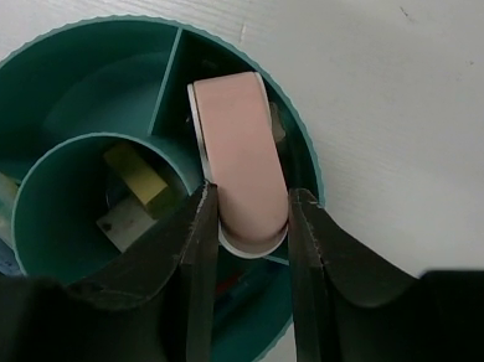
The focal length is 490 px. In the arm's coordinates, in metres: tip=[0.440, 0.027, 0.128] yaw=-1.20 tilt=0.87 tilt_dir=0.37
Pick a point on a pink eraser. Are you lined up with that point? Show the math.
Pink eraser: pixel (230, 109)
Spot straight below the gripper: (252, 197)
Offset right in the image ≈ -0.007 m
Offset up in the image ≈ 0.027 m
Image right, in the arm's axes = (cos(yaw), sin(yaw)) = (cos(-1.20), sin(-1.20)) = (0.362, -0.932)
Image up, in the arm's axes = (-sin(yaw), cos(yaw)) = (0.932, 0.362)
Move = offset right × image right + offset up × image up = -0.007 × (0.362, -0.932) + 0.027 × (0.932, 0.362) = (0.023, 0.016) m
Target = tip + move = (0.440, 0.027) + (0.023, 0.016) = (0.463, 0.043) m
Distance to move = √(0.023² + 0.016²) = 0.028 m
Lined up (within 0.02 m)? 0.028 ≥ 0.02, so no
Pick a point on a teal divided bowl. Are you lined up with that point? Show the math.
Teal divided bowl: pixel (101, 82)
Spot straight below the gripper: (252, 197)
Offset right in the image ≈ -0.073 m
Offset up in the image ≈ 0.044 m
Image right, in the arm's axes = (cos(yaw), sin(yaw)) = (cos(-1.20), sin(-1.20)) = (0.362, -0.932)
Image up, in the arm's axes = (-sin(yaw), cos(yaw)) = (0.932, 0.362)
Move = offset right × image right + offset up × image up = -0.073 × (0.362, -0.932) + 0.044 × (0.932, 0.362) = (0.015, 0.084) m
Target = tip + move = (0.440, 0.027) + (0.015, 0.084) = (0.455, 0.111) m
Distance to move = √(0.015² + 0.084²) = 0.085 m
Lined up (within 0.02 m)? 0.085 ≥ 0.02, so no
